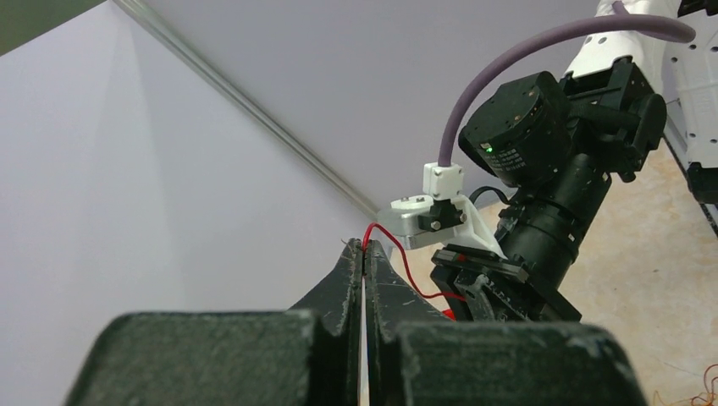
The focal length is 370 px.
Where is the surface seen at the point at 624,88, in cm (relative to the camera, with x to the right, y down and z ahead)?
(19.5, -8.7, 27.2)

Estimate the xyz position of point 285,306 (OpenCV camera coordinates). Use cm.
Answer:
(-1.8, 2.3, 8.3)

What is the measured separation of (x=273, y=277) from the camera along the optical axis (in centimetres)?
84.2

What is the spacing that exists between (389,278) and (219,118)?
0.910 metres

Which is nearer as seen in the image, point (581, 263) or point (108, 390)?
point (108, 390)

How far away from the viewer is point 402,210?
0.745ft

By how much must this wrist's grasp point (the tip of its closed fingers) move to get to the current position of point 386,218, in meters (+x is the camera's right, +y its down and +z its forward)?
(0.014, -0.009, 0.093)

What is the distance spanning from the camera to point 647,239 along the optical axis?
23.97 inches

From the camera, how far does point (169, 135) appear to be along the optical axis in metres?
0.790

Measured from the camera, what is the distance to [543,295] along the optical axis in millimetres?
233

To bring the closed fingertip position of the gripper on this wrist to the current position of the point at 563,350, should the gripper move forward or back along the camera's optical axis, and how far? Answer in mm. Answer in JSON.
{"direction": "back", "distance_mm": 117}

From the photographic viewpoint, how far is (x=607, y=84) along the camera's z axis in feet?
0.971

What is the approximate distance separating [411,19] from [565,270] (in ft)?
2.057

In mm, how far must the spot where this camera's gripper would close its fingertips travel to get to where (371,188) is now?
947

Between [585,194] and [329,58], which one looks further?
[329,58]

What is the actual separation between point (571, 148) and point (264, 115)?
0.850 meters

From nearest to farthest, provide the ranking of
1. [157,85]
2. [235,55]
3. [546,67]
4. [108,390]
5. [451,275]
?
[108,390] < [451,275] < [546,67] < [157,85] < [235,55]

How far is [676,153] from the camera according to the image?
0.661 metres

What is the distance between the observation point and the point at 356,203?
112.3 centimetres

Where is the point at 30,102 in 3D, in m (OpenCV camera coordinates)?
(-0.582, -0.175, 0.629)

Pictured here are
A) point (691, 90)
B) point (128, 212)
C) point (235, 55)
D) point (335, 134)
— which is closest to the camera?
point (691, 90)

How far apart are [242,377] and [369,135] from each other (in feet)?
3.074

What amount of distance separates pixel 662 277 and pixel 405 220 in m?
0.562

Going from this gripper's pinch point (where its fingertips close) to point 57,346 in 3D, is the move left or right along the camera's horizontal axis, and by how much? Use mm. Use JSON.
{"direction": "left", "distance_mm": 27}

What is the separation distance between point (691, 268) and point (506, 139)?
0.518 m

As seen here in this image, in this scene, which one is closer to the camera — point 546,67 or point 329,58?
point 546,67

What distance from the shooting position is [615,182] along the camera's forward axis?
0.721m
